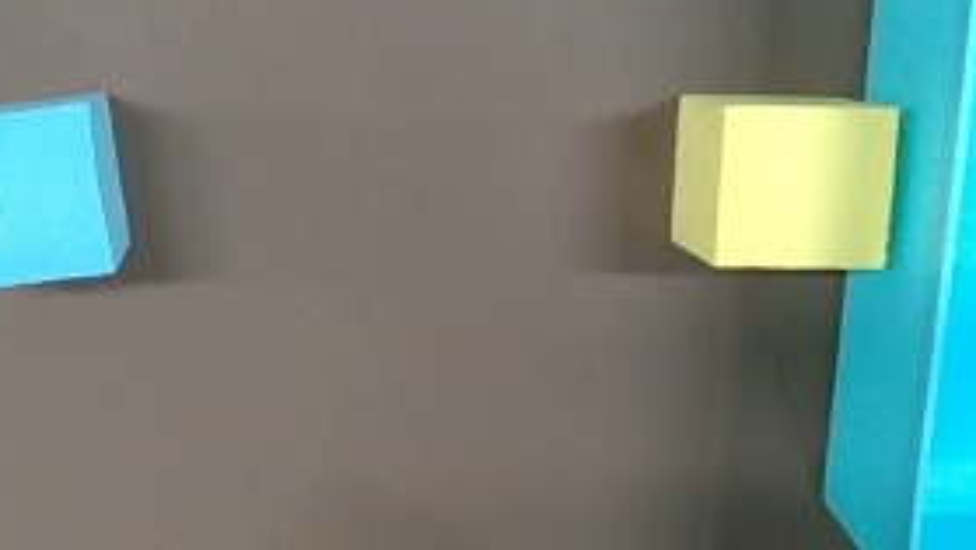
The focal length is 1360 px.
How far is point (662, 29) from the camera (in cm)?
53.4
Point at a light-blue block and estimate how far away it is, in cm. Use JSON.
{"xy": [26, 173], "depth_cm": 48.4}
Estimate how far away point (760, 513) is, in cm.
57.7
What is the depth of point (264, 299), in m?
0.555
